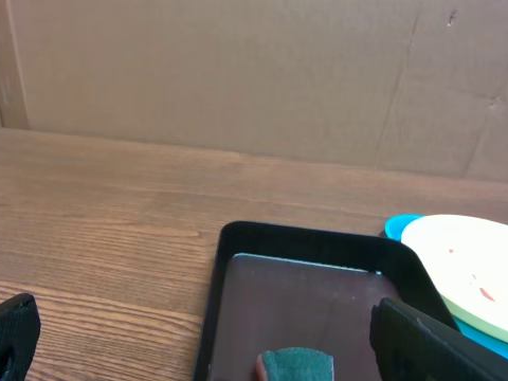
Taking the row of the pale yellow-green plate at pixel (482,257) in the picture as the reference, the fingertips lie below it.
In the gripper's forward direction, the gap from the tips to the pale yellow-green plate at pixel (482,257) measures 23.5 centimeters.
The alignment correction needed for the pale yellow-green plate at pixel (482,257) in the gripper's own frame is 30.5 centimeters right and 15.9 centimeters down.
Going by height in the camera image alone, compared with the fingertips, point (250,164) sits higher.
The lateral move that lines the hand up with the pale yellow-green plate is 30.5 centimeters right.
